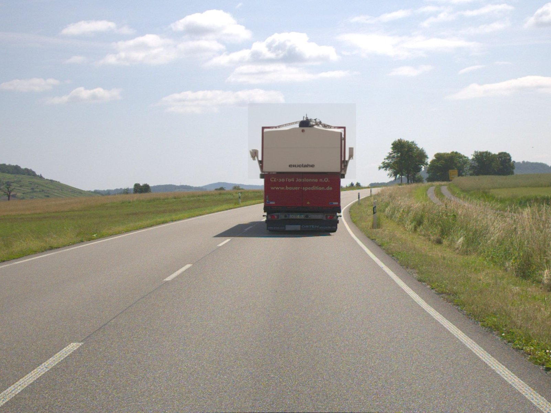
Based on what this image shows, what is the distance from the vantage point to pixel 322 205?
38.1 m

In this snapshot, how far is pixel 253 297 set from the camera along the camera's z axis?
16344 millimetres

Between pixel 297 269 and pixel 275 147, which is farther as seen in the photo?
pixel 275 147

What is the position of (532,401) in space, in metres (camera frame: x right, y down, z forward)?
(1.86, 1.40, 8.49)

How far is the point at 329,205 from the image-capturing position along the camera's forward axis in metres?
38.1

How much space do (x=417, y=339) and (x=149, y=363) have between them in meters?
3.04

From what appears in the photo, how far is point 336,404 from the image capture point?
837 centimetres

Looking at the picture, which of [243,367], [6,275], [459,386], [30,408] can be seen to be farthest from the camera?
[6,275]

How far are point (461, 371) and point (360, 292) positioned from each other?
7.59 m

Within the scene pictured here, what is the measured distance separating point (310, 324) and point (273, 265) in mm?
9722

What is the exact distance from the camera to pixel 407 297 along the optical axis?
1657cm

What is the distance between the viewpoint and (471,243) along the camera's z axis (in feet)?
97.9

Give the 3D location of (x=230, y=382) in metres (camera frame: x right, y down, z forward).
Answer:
(-0.35, 1.38, 9.31)

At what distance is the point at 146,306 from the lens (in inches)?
591

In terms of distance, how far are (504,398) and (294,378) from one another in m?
1.72

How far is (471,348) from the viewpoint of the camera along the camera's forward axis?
1126 centimetres

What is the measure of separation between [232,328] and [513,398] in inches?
196

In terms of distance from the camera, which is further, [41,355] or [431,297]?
[431,297]

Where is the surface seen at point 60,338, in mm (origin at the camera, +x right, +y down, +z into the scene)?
(-2160, 1320, 11868)

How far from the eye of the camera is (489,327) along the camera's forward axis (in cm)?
1322

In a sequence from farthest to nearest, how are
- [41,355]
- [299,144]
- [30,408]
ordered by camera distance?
[299,144]
[41,355]
[30,408]

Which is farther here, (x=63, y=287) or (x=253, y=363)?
(x=63, y=287)

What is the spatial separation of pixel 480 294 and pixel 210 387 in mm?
8243
